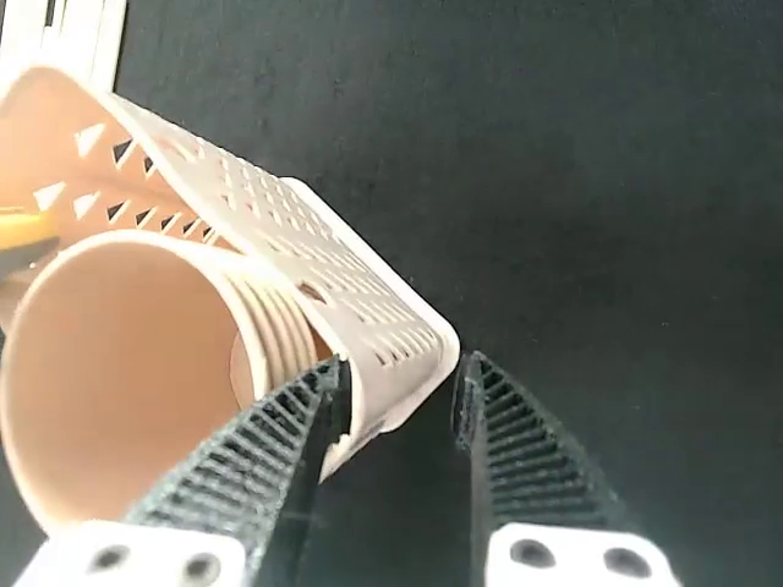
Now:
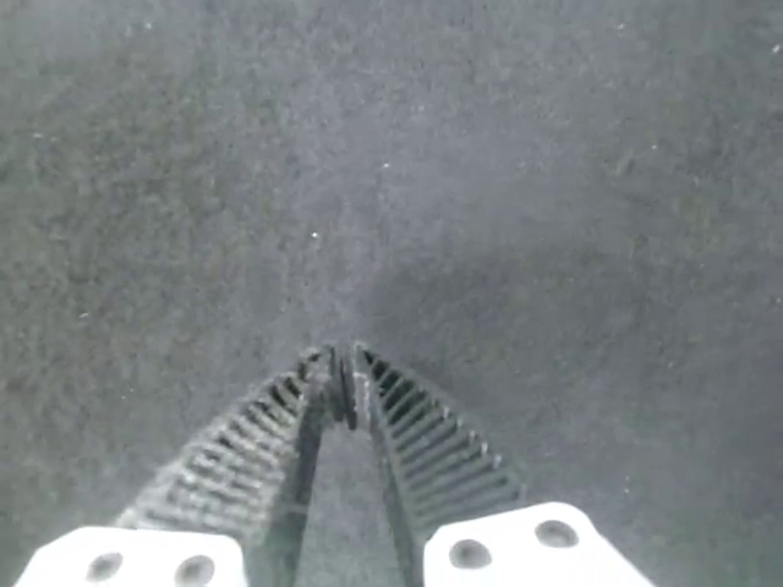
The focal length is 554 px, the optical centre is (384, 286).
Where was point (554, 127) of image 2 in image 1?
out of view
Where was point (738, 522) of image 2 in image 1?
out of view
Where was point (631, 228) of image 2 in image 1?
out of view
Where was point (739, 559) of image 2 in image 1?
out of view
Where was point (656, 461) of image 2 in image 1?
out of view
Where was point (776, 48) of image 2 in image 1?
out of view
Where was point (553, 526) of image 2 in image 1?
on the gripper
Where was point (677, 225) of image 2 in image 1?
out of view
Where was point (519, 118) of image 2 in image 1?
out of view
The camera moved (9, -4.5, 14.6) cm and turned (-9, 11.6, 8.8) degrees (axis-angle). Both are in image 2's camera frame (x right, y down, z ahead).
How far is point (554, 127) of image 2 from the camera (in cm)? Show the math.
Match in image 1: out of view, so can't triangulate
Depth by eye ≈ 13.4 cm
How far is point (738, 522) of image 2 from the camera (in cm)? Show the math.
Match in image 1: out of view, so can't triangulate
Depth by eye ≈ 14.6 cm
